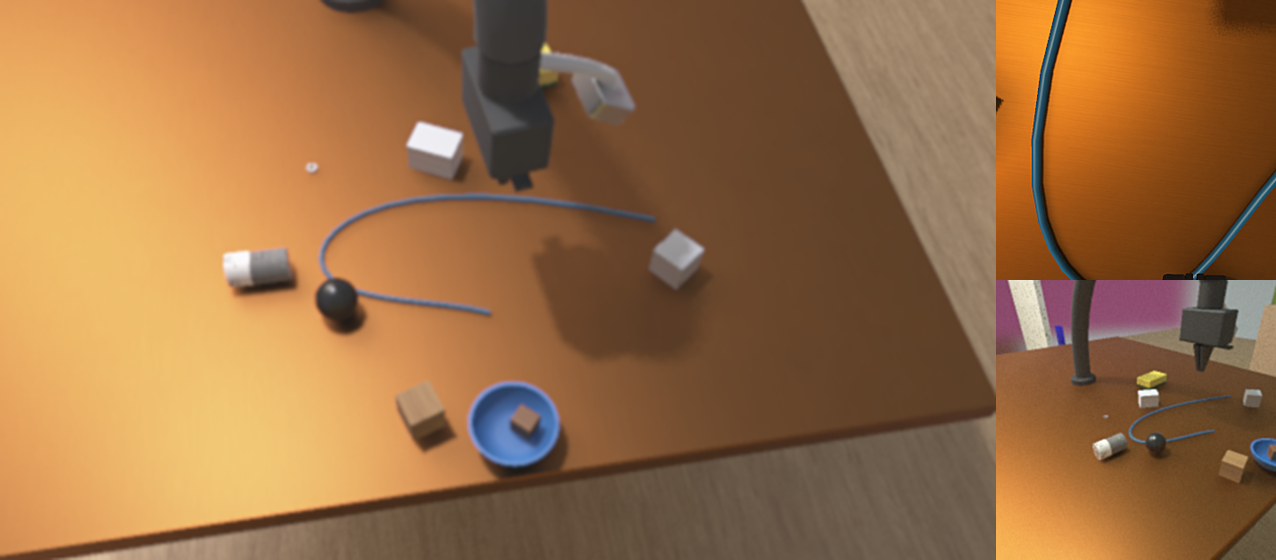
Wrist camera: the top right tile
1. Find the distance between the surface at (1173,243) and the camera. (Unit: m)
0.267 metres
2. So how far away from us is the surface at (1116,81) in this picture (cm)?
20.6 centimetres
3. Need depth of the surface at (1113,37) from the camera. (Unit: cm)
19.3 centimetres
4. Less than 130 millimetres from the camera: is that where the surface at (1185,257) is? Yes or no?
no
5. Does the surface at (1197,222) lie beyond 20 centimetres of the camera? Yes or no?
yes
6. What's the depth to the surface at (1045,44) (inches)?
7.8 inches
